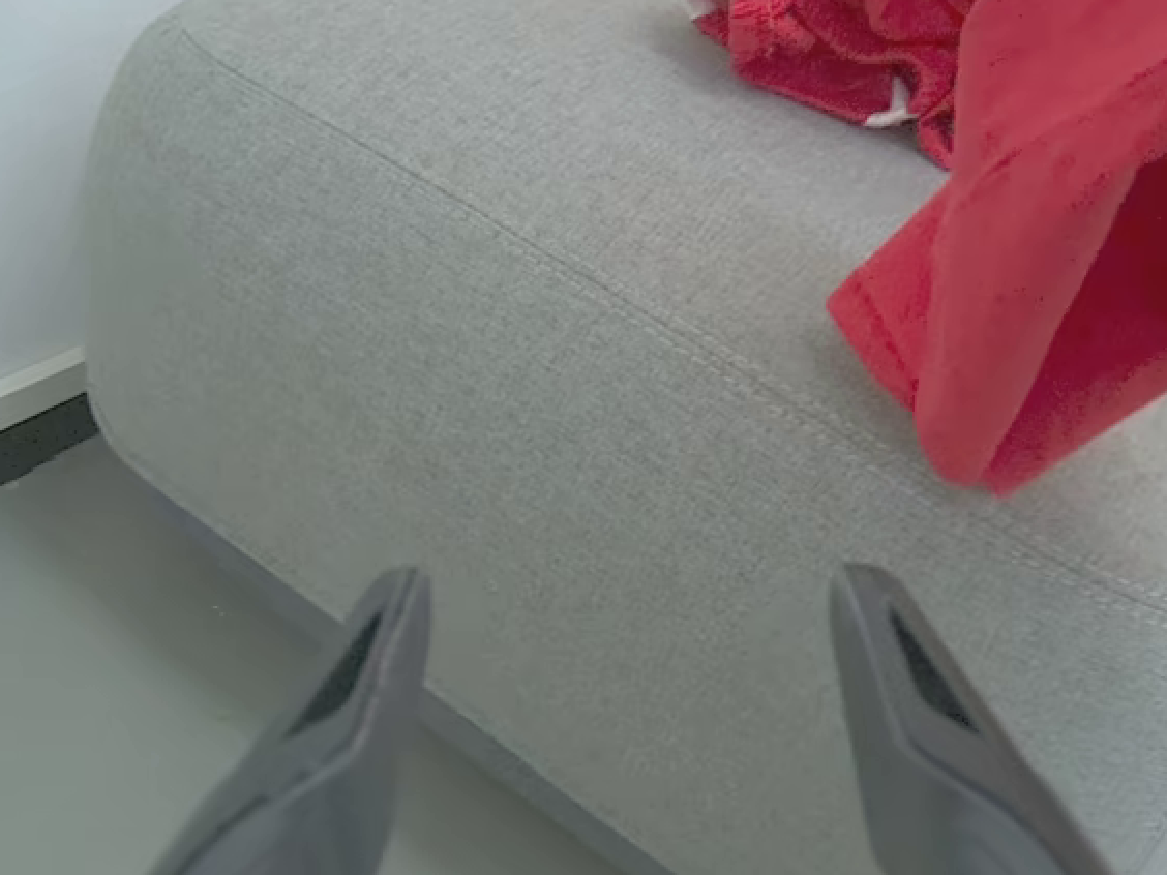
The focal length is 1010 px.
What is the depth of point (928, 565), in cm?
32.1
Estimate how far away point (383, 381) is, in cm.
38.1
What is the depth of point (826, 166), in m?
0.395
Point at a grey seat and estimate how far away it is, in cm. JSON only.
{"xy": [481, 240], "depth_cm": 36.3}
